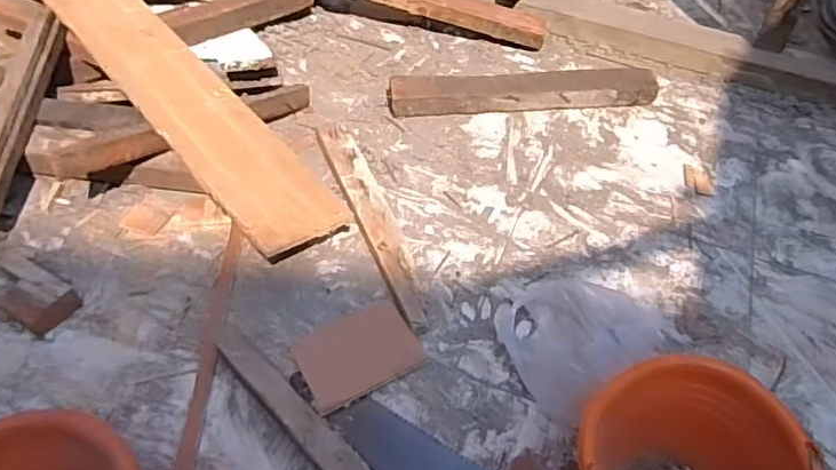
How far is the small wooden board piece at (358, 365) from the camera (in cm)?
90.2
